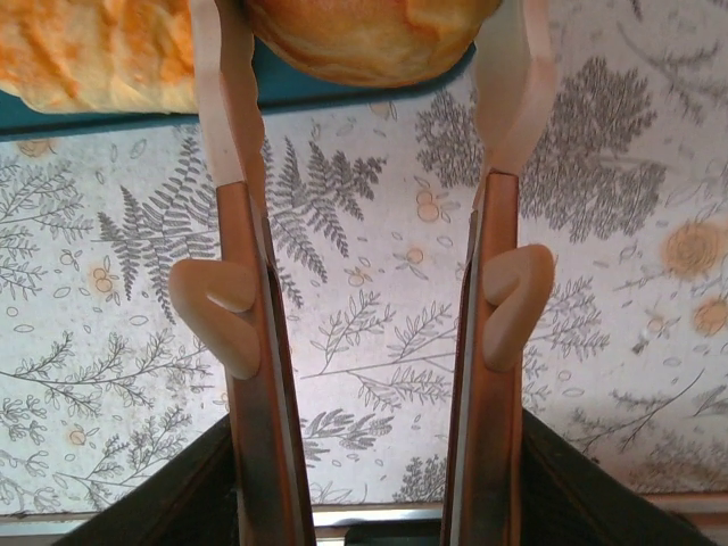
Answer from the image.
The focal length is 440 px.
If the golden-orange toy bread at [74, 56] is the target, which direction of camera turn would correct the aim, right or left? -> left
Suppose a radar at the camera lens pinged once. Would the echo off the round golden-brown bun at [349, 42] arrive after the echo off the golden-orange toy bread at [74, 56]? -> no
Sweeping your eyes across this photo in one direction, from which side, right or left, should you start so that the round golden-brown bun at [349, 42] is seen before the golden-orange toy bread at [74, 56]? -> right
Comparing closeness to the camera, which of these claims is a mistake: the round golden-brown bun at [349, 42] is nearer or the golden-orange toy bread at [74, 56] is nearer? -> the golden-orange toy bread is nearer
